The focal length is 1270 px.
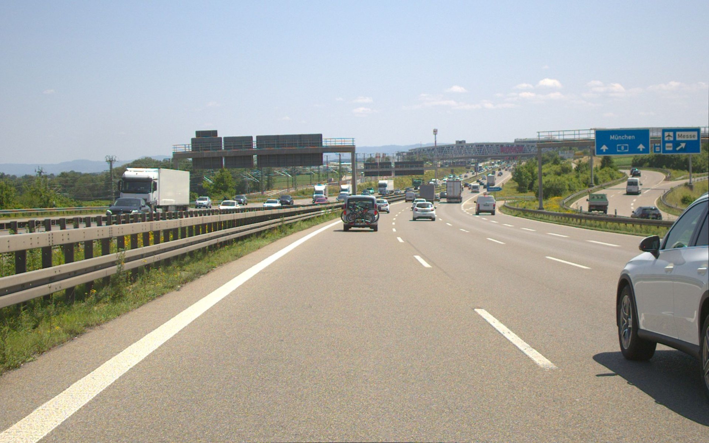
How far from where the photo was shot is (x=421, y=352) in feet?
42.9

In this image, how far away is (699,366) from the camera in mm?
10512

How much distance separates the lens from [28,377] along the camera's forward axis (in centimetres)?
1079

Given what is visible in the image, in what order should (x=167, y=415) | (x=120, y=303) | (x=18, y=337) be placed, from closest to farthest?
(x=167, y=415) → (x=18, y=337) → (x=120, y=303)

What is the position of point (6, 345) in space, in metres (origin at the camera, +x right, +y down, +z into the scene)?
(-3.42, 1.26, 12.53)

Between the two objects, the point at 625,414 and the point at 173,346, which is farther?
the point at 173,346

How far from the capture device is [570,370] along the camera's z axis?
11.7m

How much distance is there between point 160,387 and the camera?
33.9ft

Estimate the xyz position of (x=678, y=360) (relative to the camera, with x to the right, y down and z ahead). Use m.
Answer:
(2.71, 1.19, 10.51)

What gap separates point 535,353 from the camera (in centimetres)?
1297

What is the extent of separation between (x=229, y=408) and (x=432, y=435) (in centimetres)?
177

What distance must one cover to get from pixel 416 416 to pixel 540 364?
3303 millimetres

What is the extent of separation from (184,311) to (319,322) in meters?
2.23

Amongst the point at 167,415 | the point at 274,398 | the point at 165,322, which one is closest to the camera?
the point at 167,415

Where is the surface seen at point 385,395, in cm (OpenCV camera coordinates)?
(26, 141, 1006)

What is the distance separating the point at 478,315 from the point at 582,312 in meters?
1.81

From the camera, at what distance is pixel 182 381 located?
10713 millimetres

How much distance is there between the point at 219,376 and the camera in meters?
11.1

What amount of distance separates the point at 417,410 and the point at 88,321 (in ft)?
22.5

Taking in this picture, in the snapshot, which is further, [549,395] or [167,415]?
[549,395]

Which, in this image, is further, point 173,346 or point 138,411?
point 173,346

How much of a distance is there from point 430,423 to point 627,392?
230cm

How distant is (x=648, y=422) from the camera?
911cm
